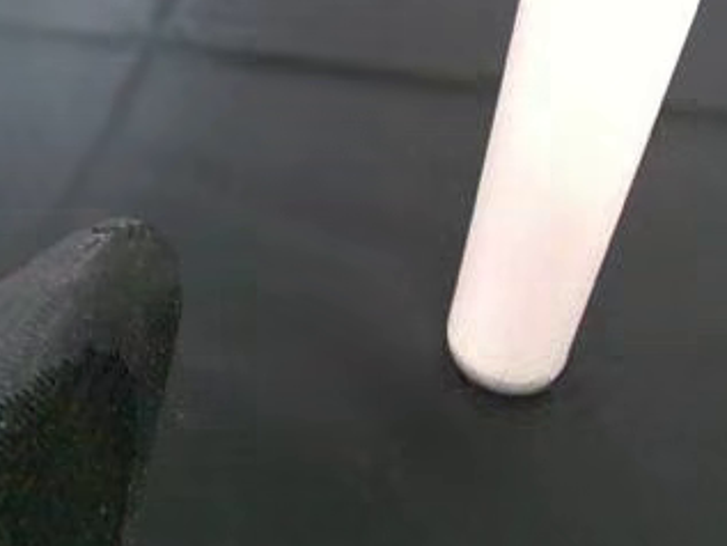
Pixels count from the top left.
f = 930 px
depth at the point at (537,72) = 18 centimetres
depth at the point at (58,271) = 8 centimetres
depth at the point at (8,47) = 32 centimetres
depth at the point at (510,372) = 22 centimetres
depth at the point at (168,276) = 10 centimetres
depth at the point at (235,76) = 32 centimetres
